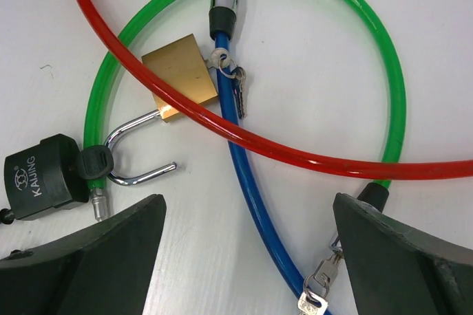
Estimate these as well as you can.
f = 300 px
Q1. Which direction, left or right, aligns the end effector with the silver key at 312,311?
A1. That's right.

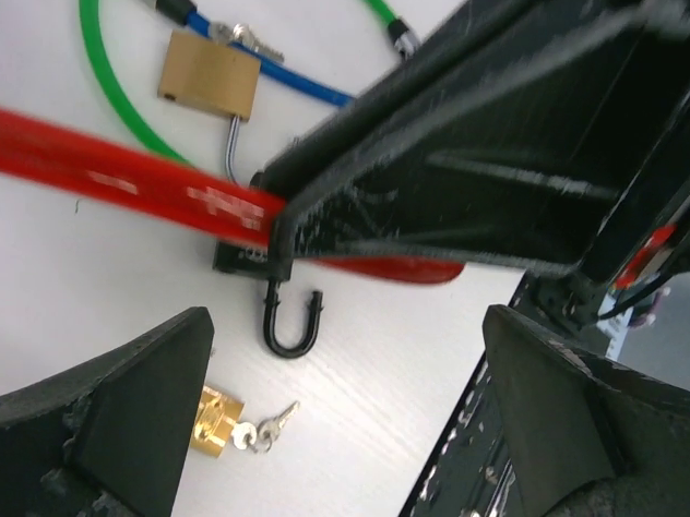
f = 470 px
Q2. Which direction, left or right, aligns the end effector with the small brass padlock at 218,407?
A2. That's left.

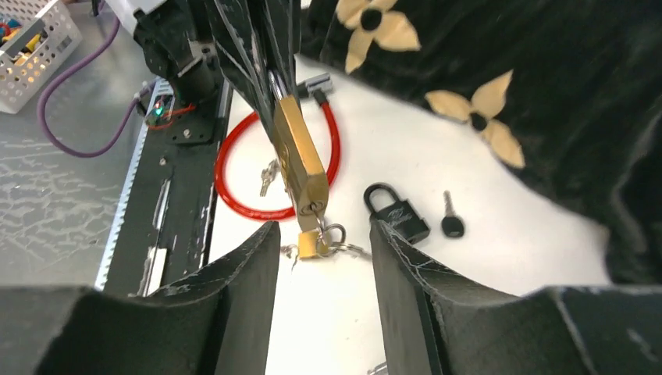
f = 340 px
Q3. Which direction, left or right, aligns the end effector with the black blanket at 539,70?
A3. That's right.

